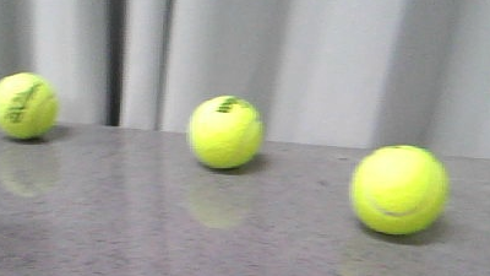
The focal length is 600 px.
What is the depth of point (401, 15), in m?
0.578
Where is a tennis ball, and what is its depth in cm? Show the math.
Position in the image: (401, 182)
Opposite edges: (398, 146), (398, 233)
Apparent size = 233 - 146 = 87 px
True size ≈ 6.3 cm
Distance from the camera = focal length × true size / apparent size = 600 × 6.3 / 87 = 43.4 cm
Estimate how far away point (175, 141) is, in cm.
63.4
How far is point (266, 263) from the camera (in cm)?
41.0
